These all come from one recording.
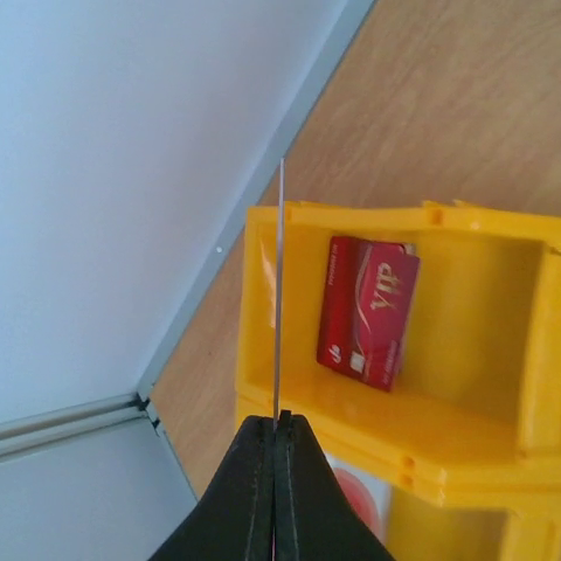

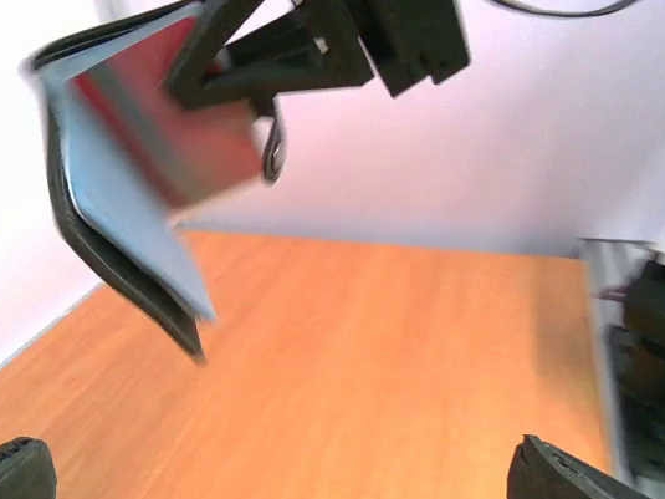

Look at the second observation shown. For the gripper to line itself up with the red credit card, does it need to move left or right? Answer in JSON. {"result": "left"}
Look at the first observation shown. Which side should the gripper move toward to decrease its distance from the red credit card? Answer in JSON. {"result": "right"}
